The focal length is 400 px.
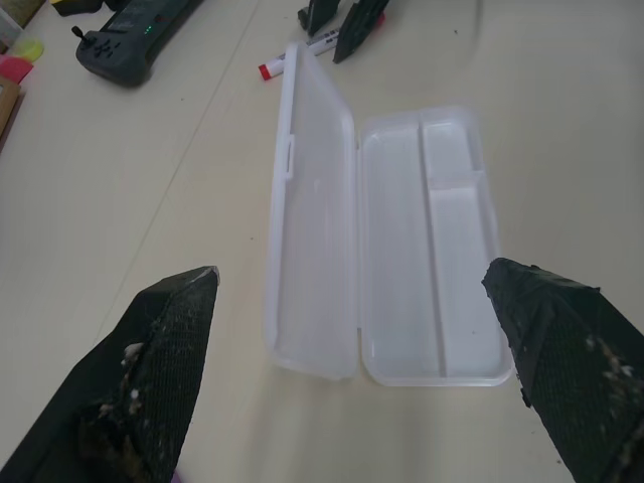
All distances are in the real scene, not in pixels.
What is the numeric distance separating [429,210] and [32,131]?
1.536 feet

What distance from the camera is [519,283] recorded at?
3.39 inches

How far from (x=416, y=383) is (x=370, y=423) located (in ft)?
0.12

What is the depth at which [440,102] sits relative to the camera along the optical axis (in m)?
0.33

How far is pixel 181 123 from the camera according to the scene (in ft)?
1.32

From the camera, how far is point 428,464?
226 millimetres

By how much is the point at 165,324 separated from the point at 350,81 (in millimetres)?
341

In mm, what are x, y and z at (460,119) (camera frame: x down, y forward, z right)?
(-98, 311, 108)

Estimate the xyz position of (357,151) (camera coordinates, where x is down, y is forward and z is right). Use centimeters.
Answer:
(-7.3, 31.5, 2.8)

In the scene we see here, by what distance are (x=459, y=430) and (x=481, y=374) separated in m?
0.03

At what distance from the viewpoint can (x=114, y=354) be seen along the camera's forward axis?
0.06 metres

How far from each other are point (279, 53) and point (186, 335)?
0.39 m

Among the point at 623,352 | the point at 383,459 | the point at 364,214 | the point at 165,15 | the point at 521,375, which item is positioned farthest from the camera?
the point at 165,15

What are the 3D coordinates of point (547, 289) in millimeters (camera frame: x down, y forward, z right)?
(9, 76, 44)

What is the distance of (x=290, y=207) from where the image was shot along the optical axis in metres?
0.20

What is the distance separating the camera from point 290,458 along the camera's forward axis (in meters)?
0.24

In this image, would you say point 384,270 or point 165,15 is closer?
point 384,270

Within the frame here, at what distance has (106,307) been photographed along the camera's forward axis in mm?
325

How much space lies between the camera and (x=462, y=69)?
1.110 feet

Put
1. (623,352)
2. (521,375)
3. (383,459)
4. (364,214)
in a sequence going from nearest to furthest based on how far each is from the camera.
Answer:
(623,352) < (521,375) < (383,459) < (364,214)

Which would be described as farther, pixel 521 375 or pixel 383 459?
pixel 383 459

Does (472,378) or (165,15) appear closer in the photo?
(472,378)

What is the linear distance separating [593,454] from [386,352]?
18.9cm
